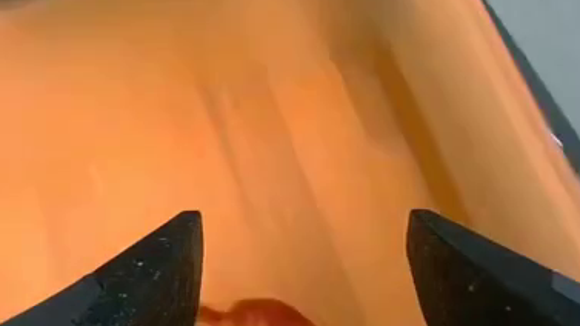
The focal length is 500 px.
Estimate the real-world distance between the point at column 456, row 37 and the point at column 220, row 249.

around 100 millimeters

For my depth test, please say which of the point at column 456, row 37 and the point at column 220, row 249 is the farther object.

the point at column 220, row 249

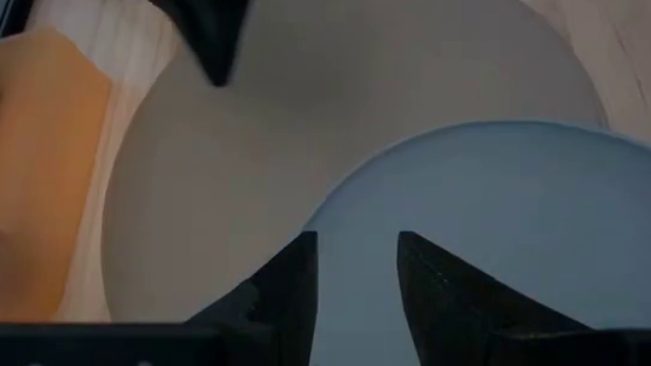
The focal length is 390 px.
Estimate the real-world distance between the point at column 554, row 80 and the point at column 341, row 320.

around 202 millimeters

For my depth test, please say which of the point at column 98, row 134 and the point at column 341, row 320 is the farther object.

the point at column 98, row 134

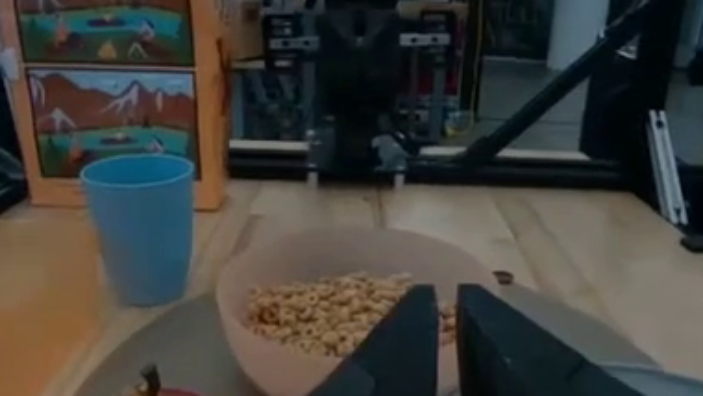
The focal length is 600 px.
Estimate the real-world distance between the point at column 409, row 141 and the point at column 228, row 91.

around 245 millimeters

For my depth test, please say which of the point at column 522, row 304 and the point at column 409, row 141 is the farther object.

the point at column 409, row 141

